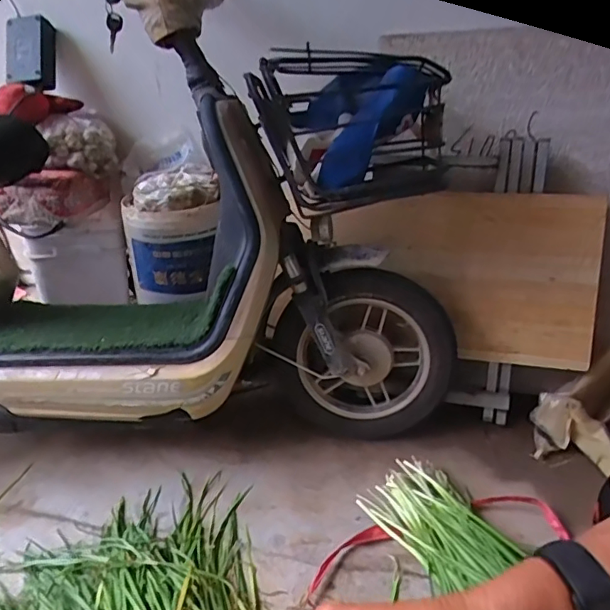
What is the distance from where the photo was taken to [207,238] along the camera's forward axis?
1168 mm

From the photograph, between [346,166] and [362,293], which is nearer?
[346,166]

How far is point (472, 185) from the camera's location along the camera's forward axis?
3.604ft

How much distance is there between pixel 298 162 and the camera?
2.676ft

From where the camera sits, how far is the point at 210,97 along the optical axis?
832mm

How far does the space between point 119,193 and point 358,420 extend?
853 millimetres

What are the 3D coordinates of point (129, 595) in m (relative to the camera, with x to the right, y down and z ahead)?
(-0.262, 0.435, 0.767)

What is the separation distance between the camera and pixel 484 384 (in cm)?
113.4

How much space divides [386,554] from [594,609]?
65.1cm

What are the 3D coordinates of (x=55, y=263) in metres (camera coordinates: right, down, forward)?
(-0.589, -0.098, 1.212)

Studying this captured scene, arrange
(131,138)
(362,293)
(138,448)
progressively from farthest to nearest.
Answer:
(131,138), (138,448), (362,293)

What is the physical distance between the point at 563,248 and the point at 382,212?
36.5 cm

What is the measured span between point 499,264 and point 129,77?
3.159 ft

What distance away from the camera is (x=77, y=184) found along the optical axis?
1.160m

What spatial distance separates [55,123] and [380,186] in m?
0.783

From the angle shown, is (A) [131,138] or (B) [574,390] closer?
(B) [574,390]

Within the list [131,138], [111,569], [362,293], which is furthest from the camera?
[131,138]

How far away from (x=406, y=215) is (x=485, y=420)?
0.468m

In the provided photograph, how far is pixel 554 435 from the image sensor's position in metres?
1.024

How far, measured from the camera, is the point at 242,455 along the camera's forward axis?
41.86 inches

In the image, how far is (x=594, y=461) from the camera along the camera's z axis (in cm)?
99.7

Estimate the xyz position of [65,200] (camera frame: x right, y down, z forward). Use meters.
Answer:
(-0.536, -0.235, 1.149)

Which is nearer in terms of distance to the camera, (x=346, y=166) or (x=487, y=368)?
(x=346, y=166)
